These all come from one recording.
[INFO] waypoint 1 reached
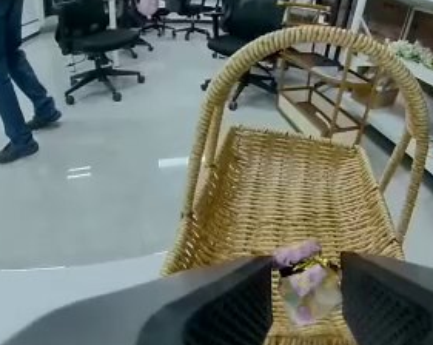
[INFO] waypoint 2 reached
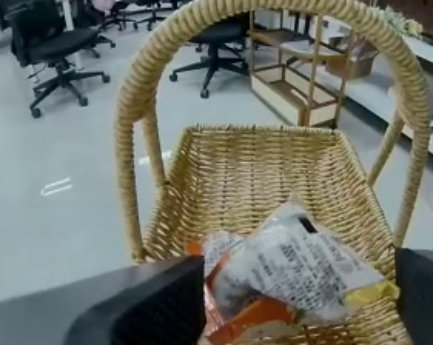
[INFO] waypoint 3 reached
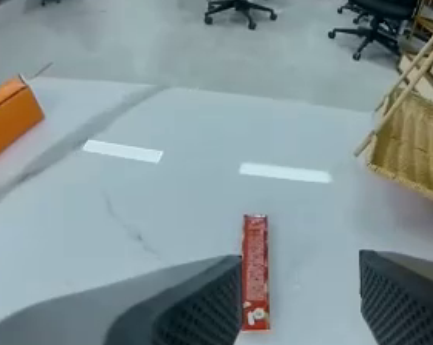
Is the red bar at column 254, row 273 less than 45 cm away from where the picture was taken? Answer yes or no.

yes

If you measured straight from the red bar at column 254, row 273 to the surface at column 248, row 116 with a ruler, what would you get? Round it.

25 cm

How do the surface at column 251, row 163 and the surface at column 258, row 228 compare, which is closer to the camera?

the surface at column 258, row 228

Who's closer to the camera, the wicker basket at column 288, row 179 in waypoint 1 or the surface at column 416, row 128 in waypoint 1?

the surface at column 416, row 128 in waypoint 1

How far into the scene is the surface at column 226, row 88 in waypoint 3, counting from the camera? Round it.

119 cm

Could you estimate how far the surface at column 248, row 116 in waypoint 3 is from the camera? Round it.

38 cm

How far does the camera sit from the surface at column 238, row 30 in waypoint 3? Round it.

169 cm

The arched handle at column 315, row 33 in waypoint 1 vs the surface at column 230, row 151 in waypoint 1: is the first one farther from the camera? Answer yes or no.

no

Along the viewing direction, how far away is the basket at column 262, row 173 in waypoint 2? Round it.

21 cm

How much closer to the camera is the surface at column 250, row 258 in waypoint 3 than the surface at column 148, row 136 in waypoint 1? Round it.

120 cm

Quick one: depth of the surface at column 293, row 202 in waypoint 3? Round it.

28 cm

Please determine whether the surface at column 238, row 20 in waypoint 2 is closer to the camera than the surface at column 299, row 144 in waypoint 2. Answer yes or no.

no

